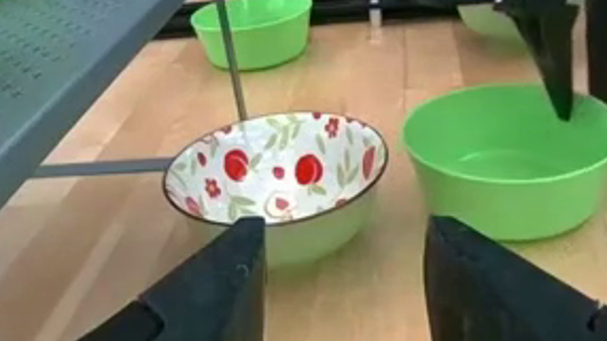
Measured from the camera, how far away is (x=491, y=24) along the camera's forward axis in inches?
23.21

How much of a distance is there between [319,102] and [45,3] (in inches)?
10.60

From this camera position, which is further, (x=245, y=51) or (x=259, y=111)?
(x=245, y=51)

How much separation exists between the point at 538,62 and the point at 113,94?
0.403 meters

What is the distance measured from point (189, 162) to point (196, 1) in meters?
0.482

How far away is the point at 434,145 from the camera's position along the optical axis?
0.438m

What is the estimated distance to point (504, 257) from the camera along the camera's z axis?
0.296ft

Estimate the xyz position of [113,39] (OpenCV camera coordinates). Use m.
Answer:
(-0.076, -0.053, 0.272)

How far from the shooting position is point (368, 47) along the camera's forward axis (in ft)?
2.204

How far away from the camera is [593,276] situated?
34.4cm

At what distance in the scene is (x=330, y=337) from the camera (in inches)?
13.18

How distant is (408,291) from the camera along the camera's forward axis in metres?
0.356

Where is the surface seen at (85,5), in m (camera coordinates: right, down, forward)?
(-0.107, -0.081, 0.330)

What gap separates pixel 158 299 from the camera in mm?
74

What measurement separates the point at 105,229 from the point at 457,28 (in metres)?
0.408

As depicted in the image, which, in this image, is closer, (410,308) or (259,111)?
(410,308)

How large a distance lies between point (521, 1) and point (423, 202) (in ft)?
0.429

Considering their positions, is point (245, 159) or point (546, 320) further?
point (245, 159)

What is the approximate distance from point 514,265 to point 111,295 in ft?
1.084

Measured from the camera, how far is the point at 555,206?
0.348 m

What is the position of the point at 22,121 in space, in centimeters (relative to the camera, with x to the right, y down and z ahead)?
(-8.5, -1.5, 20.6)

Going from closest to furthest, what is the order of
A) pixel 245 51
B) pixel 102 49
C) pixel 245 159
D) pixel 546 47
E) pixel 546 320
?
pixel 546 320 → pixel 102 49 → pixel 546 47 → pixel 245 159 → pixel 245 51

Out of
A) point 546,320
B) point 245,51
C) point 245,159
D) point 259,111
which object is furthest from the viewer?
point 245,51
